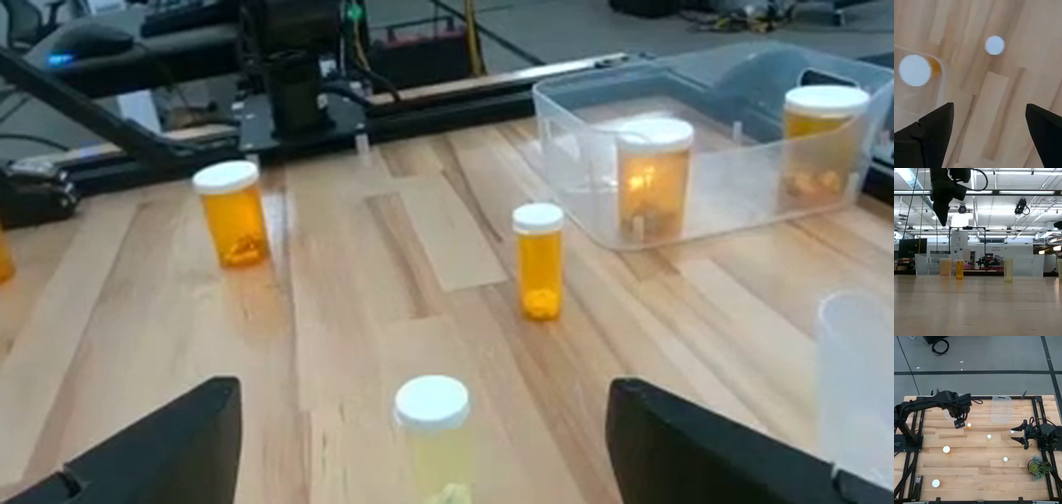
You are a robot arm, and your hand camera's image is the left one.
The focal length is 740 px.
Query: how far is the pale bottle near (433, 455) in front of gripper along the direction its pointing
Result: about 13.9 cm
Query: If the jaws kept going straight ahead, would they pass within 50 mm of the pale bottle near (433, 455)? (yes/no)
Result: no
